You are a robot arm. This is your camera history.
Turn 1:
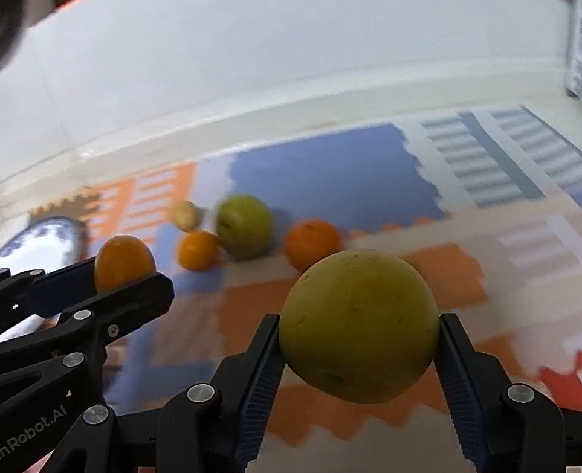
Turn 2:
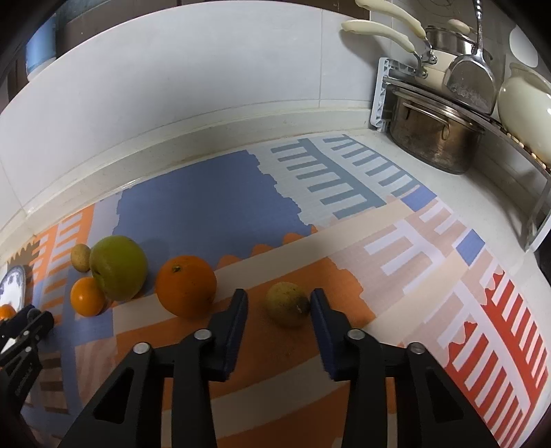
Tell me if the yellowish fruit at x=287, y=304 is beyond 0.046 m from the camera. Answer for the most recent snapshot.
Yep

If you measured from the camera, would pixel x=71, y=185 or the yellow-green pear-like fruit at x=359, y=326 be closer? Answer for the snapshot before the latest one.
Looks like the yellow-green pear-like fruit at x=359, y=326.

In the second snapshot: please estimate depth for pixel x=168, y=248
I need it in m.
Roughly 0.168 m from the viewpoint.

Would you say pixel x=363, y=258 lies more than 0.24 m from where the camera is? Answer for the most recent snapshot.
Nope

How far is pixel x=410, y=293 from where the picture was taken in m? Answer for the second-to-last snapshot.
0.100 m or so.

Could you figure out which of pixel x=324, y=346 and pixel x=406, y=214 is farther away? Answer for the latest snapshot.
I'd go with pixel x=406, y=214.

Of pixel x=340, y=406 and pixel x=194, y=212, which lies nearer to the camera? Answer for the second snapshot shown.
It's pixel x=340, y=406.

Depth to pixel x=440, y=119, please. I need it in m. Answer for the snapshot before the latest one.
It's about 0.394 m away.

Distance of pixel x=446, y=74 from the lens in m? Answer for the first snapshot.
Roughly 0.398 m.

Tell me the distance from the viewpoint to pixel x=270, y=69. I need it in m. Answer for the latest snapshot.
Estimated at 0.246 m.

